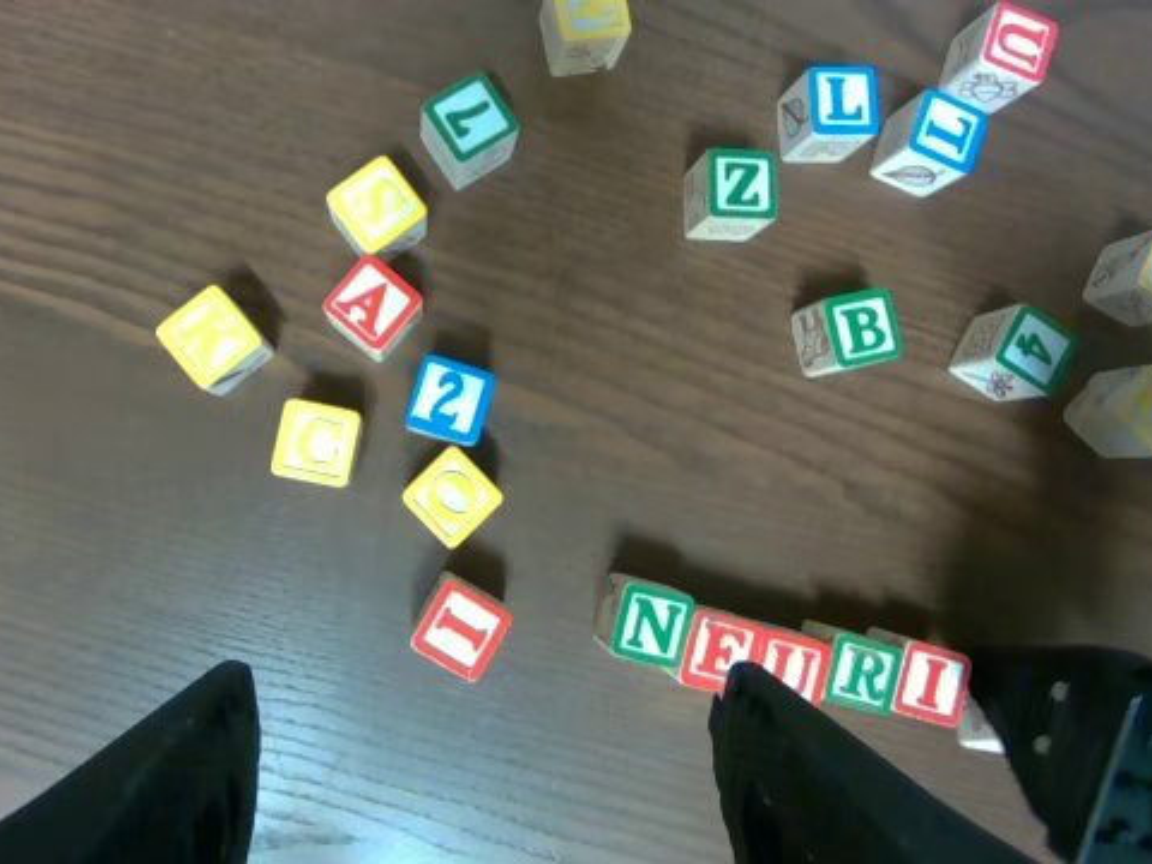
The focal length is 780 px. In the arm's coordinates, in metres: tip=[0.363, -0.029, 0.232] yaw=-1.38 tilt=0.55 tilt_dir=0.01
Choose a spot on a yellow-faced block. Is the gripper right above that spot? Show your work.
Yellow-faced block: at (452, 495)
Where the gripper would land: (415, 558)
Error right in the picture ≈ 0.013 m
Error up in the picture ≈ 0.027 m
Picture right, in the arm's axes = (cos(yaw), sin(yaw)) = (cos(-1.38), sin(-1.38)) = (0.190, -0.982)
Picture up, in the arm's axes = (-sin(yaw), cos(yaw)) = (0.982, 0.190)
Move = error right * picture right + error up * picture up = 0.013 * (0.190, -0.982) + 0.027 * (0.982, 0.190) = (0.029, -0.008) m
Target = tip + move = (0.363, -0.029) + (0.029, -0.008) = (0.392, -0.037) m
Distance to move = sqrt(0.029^2 + (-0.008)^2) = 0.030 m
Lined up (within 0.02 m)? 0.030 >= 0.02, so no
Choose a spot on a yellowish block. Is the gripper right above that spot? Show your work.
Yellowish block: at (375, 207)
Where the gripper would land: (415, 558)
Error right in the picture ≈ -0.020 m
Error up in the picture ≈ 0.140 m
Picture right, in the arm's axes = (cos(yaw), sin(yaw)) = (cos(-1.38), sin(-1.38)) = (0.190, -0.982)
Picture up, in the arm's axes = (-sin(yaw), cos(yaw)) = (0.982, 0.190)
Move = error right * picture right + error up * picture up = -0.020 * (0.190, -0.982) + 0.140 * (0.982, 0.190) = (0.134, 0.046) m
Target = tip + move = (0.363, -0.029) + (0.134, 0.046) = (0.497, 0.017) m
Distance to move = sqrt(0.134^2 + 0.046^2) = 0.142 m
Lined up (within 0.02 m)? 0.142 >= 0.02, so no
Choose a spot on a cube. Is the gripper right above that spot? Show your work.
Cube: at (937, 130)
Where the gripper would land: (415, 558)
Error right in the picture ≈ 0.219 m
Error up in the picture ≈ 0.187 m
Picture right, in the arm's axes = (cos(yaw), sin(yaw)) = (cos(-1.38), sin(-1.38)) = (0.190, -0.982)
Picture up, in the arm's axes = (-sin(yaw), cos(yaw)) = (0.982, 0.190)
Move = error right * picture right + error up * picture up = 0.219 * (0.190, -0.982) + 0.187 * (0.982, 0.190) = (0.225, -0.180) m
Target = tip + move = (0.363, -0.029) + (0.225, -0.180) = (0.588, -0.209) m
Distance to move = sqrt(0.225^2 + (-0.180)^2) = 0.288 m
Lined up (within 0.02 m)? 0.288 >= 0.02, so no
